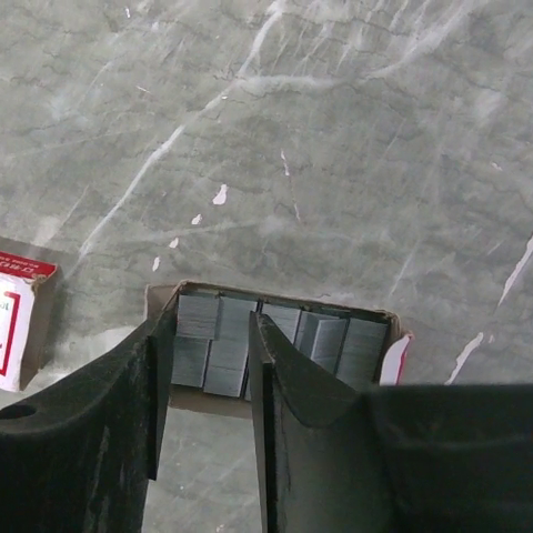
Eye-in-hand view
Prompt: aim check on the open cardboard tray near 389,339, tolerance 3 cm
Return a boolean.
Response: false

